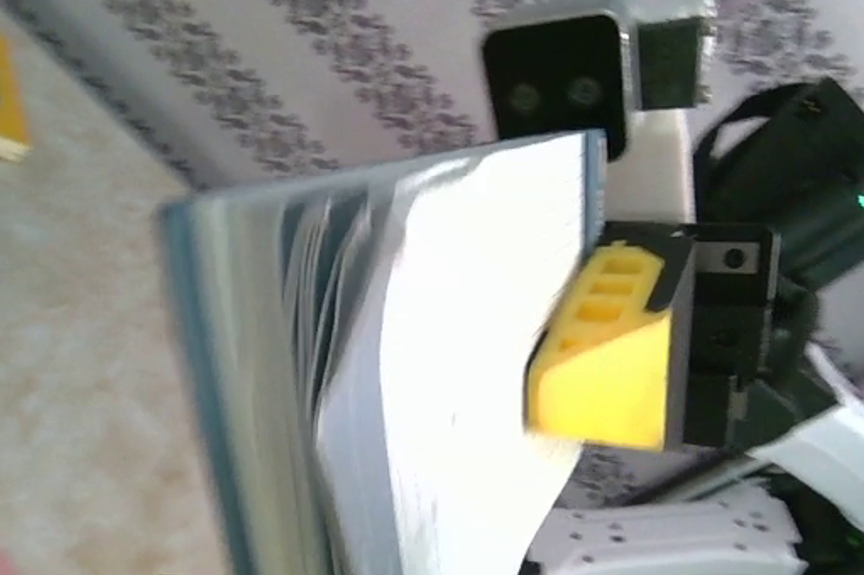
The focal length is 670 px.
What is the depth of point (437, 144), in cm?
66.4
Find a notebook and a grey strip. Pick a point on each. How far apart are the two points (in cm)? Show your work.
Notebook: pixel (362, 310), depth ~ 7.6 cm
Grey strip: pixel (349, 34), depth ~ 62.9 cm
Gap across the image ~ 31.9 cm
Depth gap = 62.9 - 7.6 = 55.3 cm
Straight-line distance = sqrt(gap across the image**2 + depth gap**2) = sqrt(31.9**2 + 55.3**2) = 63.8 cm
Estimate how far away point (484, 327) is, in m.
0.112
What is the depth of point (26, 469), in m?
0.412
